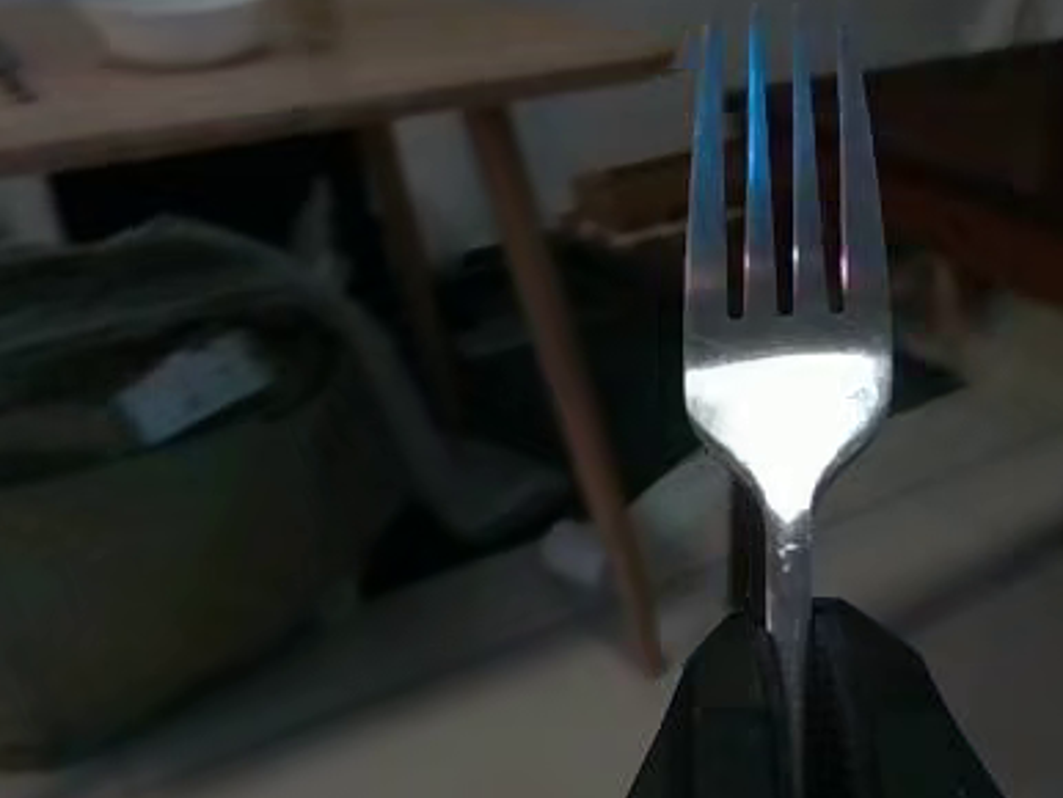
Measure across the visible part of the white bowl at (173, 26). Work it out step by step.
Physical size ≈ 12.9 cm
Endpoints: (95, 26), (265, 26)
Size in the image = 265 - 95 = 170 px
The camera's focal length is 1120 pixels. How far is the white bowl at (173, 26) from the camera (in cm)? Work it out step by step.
Depth = focal length * physical size / size in the image = 1120 * 12.9 / 170 = 85.0 cm
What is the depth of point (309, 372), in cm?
106.5
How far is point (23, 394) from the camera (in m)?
0.945
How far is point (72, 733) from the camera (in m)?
1.075
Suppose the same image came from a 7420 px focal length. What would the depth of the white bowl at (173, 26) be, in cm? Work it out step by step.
Depth = focal length * physical size / size in the image = 7420 * 12.9 / 170 = 563.0 cm
